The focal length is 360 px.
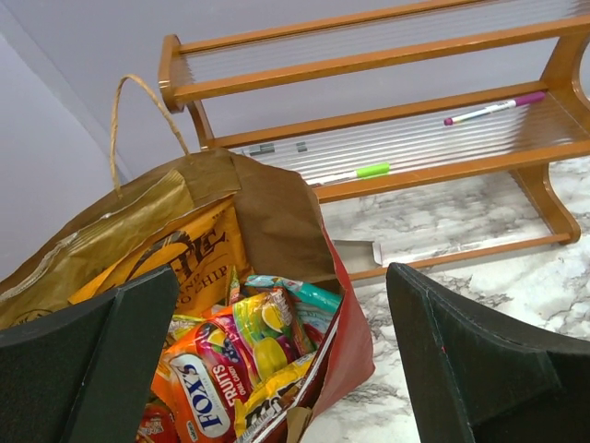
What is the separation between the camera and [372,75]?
0.603 meters

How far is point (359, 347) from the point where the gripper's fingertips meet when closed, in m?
0.189

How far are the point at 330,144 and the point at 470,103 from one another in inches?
7.96

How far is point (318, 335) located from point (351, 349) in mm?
112

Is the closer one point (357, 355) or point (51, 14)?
point (357, 355)

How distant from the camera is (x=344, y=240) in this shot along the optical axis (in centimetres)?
56.9

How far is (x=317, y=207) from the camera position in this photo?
30.2cm

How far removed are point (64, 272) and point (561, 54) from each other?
61.2 cm

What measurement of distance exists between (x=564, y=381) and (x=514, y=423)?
20 mm

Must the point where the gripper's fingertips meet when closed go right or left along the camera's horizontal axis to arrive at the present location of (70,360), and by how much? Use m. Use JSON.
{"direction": "left", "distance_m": 0.043}

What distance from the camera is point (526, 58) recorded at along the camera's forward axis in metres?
0.623

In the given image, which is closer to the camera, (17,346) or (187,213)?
(17,346)

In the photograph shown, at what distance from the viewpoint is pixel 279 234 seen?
41.7 centimetres

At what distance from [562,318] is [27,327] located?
56.6cm

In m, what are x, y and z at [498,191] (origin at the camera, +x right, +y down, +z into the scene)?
(0.331, -0.058, 0.595)

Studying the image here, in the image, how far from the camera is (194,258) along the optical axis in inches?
14.96

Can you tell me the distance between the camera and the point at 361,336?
0.965 feet

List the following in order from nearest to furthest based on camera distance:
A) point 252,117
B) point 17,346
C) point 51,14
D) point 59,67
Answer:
point 17,346 < point 51,14 < point 59,67 < point 252,117

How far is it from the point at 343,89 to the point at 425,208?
0.242 meters

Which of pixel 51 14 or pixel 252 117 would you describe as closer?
pixel 51 14

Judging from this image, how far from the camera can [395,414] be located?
420 mm

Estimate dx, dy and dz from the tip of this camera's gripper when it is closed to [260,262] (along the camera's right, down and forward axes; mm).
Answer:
(-39, 26, 295)

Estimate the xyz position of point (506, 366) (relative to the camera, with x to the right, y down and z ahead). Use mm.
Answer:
(38, 26, 66)

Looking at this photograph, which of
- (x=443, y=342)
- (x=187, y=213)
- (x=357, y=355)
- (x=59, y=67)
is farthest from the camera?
(x=59, y=67)

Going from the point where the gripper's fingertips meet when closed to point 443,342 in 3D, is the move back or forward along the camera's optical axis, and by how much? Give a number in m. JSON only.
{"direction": "back", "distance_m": 0.055}

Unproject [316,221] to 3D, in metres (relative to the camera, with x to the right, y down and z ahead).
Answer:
(0.019, -0.005, 0.374)

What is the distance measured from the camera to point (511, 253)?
1.729 feet
